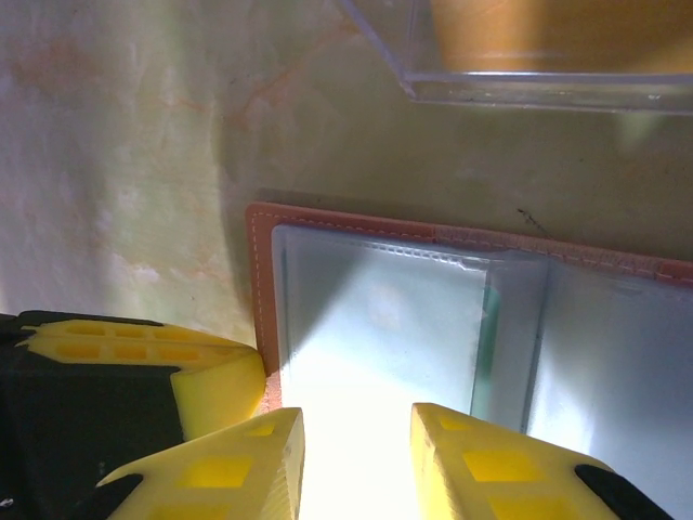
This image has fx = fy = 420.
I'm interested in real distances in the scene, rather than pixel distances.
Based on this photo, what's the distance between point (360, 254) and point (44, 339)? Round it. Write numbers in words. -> three inches
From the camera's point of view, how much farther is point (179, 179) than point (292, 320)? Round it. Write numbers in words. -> one inch
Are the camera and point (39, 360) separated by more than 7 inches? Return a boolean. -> false
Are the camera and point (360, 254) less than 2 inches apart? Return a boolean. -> false
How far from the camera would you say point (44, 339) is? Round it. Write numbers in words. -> four inches
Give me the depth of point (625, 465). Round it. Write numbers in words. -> three inches
